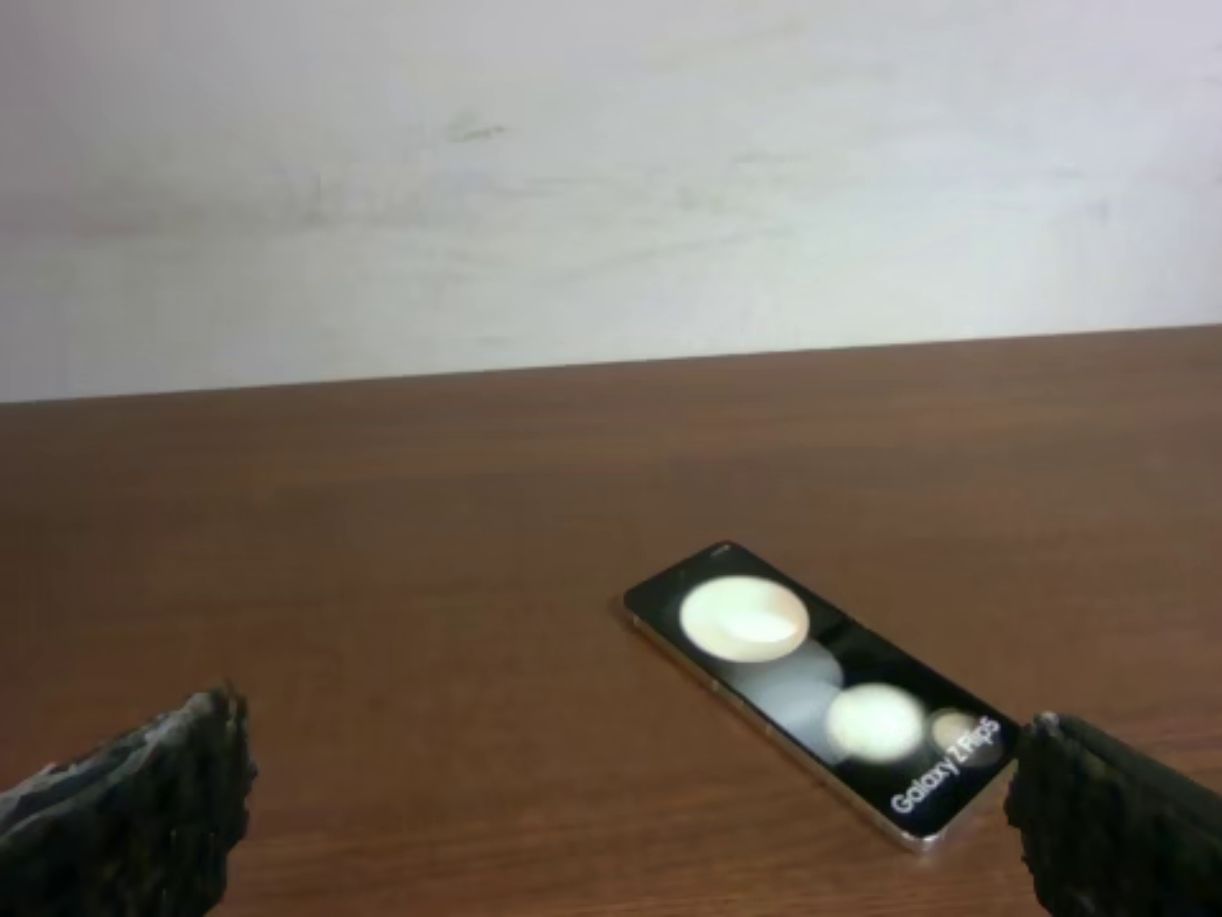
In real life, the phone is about 165 millimeters long.
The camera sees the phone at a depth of 307 millimeters.
